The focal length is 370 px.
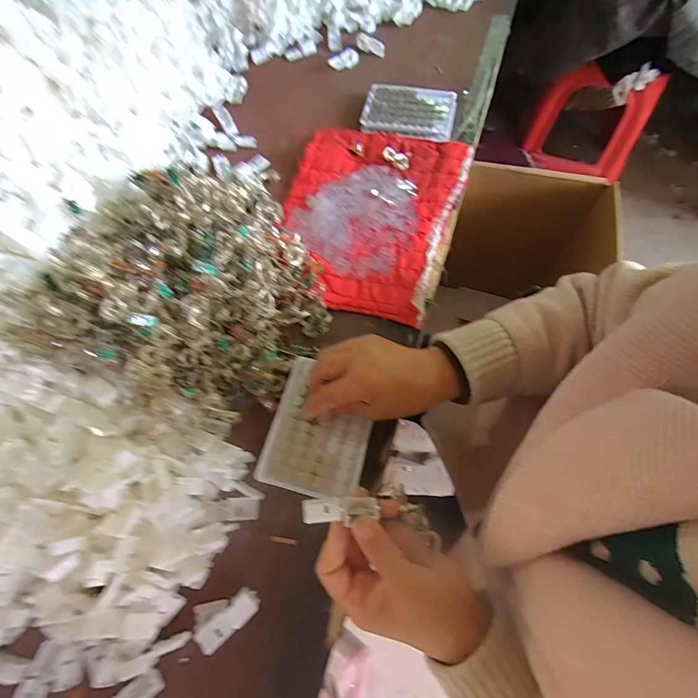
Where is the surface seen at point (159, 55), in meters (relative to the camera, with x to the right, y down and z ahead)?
(-0.287, -0.445, 0.563)

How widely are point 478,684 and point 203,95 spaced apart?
795mm

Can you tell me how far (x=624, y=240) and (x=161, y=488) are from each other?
5.205 feet

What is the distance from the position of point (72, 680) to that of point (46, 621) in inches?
2.03

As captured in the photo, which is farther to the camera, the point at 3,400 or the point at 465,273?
the point at 465,273

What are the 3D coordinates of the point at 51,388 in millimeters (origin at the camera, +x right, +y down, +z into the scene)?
(-275, 36, 343)

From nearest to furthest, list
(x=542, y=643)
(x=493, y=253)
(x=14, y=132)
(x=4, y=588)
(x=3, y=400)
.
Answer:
(x=542, y=643) → (x=4, y=588) → (x=3, y=400) → (x=14, y=132) → (x=493, y=253)

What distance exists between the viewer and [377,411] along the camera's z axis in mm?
324

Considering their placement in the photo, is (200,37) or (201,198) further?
(200,37)

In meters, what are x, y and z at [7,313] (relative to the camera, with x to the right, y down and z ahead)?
(-0.335, -0.034, 0.364)

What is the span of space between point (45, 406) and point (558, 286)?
501 mm

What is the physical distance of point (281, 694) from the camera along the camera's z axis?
30.7cm

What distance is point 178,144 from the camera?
556 millimetres

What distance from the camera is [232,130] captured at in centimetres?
57.5

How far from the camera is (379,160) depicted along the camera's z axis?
52.7 cm

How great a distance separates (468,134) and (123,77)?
20.01 inches

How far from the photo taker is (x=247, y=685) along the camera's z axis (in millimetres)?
307

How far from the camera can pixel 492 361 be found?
1.071ft

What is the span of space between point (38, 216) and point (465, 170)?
526mm

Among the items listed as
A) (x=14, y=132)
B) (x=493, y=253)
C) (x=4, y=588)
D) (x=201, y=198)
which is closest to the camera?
(x=4, y=588)

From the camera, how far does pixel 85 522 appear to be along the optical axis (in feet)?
1.042

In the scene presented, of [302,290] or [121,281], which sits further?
[302,290]

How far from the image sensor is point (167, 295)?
1.183 feet
